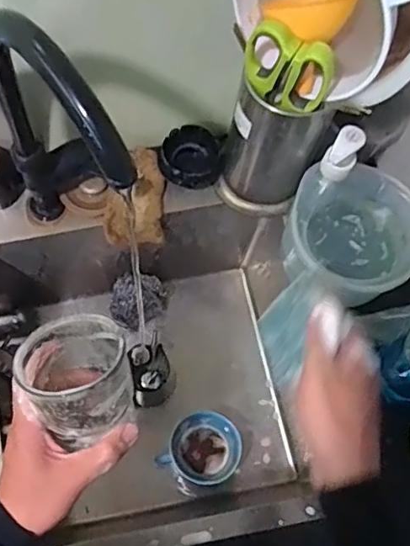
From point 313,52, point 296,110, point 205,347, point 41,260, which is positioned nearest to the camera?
point 313,52

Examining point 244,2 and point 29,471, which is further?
point 244,2

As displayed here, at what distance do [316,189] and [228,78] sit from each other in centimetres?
15.9

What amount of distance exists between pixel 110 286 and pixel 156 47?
34.3cm

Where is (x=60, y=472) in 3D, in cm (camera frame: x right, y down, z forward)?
(-11.3, 15.6, 40.8)

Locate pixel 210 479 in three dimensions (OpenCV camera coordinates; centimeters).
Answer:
(0.9, 28.1, 72.6)

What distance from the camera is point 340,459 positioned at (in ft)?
1.22

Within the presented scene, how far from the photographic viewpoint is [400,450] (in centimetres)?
58.9

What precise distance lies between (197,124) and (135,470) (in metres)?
0.48

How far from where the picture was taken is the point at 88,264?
76.4cm

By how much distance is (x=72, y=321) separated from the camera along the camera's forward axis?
44.5 cm

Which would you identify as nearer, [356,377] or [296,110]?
[356,377]

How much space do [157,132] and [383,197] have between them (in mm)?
268

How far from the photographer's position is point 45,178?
0.61 metres

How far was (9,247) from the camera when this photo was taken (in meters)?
0.68

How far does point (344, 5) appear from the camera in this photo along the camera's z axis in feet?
1.64

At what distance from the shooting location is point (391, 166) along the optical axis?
721 mm

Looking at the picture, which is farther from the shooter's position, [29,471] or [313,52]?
[313,52]

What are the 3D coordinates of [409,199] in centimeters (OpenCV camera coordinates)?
(21.1, -7.3, 61.0)

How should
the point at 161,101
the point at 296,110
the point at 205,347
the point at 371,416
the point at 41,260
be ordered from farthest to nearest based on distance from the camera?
the point at 205,347 > the point at 41,260 > the point at 161,101 > the point at 296,110 > the point at 371,416

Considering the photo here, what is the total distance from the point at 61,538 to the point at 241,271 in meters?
0.47

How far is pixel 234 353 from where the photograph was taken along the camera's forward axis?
2.691 feet

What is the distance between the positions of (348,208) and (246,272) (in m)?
0.25
